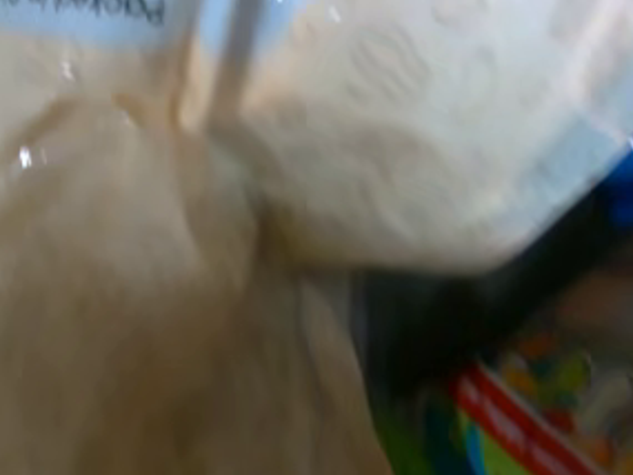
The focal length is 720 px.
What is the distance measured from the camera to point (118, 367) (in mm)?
106

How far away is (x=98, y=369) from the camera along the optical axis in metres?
0.10

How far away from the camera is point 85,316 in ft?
0.35

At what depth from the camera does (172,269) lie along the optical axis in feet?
0.35
